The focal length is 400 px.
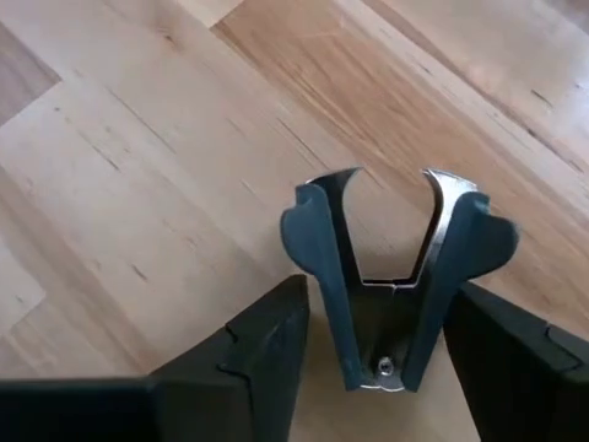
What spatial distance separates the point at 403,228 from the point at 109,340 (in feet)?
0.264

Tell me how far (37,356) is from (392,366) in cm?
8.5

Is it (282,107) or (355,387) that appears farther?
(282,107)

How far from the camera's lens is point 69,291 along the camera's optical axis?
0.348 feet

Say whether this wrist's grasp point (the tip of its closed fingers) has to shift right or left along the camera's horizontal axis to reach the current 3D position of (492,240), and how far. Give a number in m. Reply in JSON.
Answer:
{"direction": "right", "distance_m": 0.019}

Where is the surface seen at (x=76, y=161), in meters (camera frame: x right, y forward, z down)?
(-0.058, 0.114, -0.016)

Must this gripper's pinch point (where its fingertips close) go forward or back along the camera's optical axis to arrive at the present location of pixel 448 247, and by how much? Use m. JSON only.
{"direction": "back", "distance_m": 0.025}

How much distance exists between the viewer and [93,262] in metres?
0.108

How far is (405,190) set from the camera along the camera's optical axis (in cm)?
11.1

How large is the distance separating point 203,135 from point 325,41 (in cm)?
4.8

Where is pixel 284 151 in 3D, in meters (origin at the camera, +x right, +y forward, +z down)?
(-0.003, 0.114, -0.020)

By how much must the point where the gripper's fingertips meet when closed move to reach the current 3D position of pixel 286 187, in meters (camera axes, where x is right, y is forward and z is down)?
(-0.025, 0.004, -0.028)

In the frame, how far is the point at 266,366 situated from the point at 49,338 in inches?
2.58

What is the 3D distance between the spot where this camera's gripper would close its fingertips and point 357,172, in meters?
0.033

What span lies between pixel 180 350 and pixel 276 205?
1.73 inches

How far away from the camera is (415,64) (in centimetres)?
12.0

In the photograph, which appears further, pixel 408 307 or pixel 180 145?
pixel 180 145

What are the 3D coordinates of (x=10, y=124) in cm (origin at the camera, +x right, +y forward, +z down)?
(-7.7, 11.7, -2.6)

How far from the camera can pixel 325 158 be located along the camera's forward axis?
0.113 meters

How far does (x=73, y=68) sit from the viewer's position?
12.1 centimetres

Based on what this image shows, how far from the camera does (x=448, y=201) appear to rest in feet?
0.269

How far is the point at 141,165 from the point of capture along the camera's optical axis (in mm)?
114

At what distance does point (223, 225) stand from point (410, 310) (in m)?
0.053

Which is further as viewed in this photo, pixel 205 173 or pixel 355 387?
pixel 205 173

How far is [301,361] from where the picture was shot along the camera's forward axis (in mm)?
95
